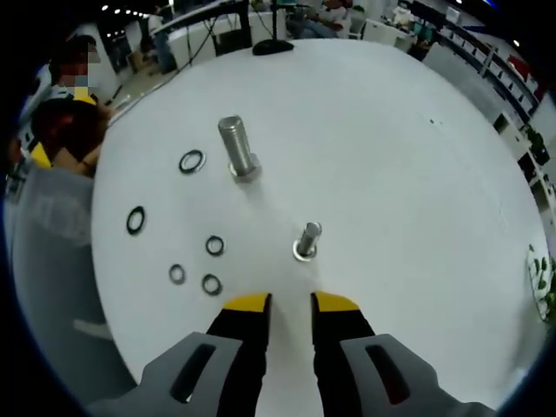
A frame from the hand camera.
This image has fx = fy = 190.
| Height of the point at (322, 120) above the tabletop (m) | 0.000 |
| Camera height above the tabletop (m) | 0.151 |
